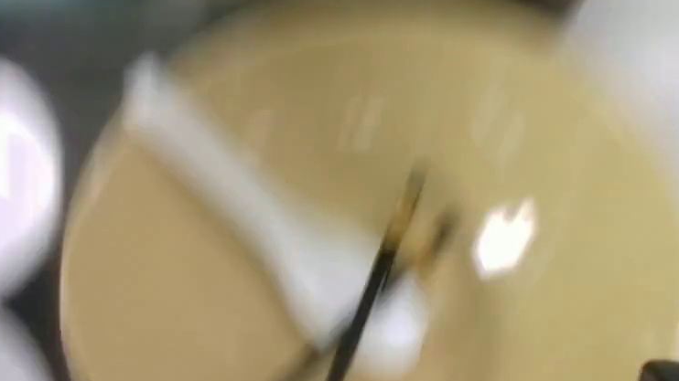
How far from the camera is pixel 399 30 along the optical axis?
0.335m

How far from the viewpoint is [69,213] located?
1.329 ft

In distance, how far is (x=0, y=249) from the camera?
0.403 m

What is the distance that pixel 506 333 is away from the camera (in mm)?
334

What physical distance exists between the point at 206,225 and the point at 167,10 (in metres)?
0.159

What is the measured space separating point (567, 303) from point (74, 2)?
29.5 cm

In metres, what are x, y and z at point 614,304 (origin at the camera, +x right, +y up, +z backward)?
(0.099, -0.041, -0.294)

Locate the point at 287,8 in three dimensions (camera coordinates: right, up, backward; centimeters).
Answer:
(-2.4, 8.4, -38.8)

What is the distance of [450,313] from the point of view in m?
0.348

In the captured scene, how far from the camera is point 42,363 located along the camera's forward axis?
36.5 cm

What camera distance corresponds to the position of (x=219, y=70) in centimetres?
34.0

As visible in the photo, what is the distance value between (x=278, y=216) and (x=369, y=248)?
42 millimetres

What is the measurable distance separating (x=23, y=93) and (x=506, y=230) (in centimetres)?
26.8

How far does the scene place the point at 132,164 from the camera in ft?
1.104

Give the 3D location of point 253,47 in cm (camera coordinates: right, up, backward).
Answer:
(-3.5, 5.8, -34.0)

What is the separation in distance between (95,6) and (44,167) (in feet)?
0.303

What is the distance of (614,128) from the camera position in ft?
0.984

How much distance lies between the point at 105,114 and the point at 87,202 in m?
0.128
